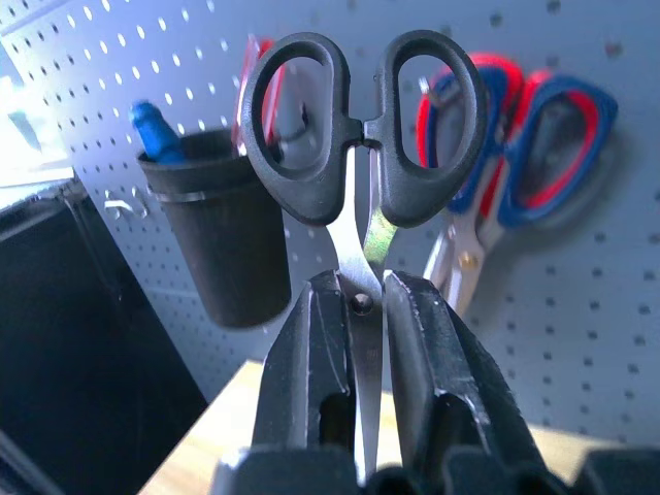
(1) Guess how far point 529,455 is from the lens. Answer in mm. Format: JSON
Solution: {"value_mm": 58}
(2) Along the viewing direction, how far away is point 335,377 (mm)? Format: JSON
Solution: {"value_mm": 64}
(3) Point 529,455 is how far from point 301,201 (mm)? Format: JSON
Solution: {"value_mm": 68}
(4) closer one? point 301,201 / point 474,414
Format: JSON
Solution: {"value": "point 474,414"}
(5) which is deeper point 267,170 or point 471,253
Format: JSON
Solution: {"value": "point 471,253"}
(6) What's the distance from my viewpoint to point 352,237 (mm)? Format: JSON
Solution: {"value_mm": 101}
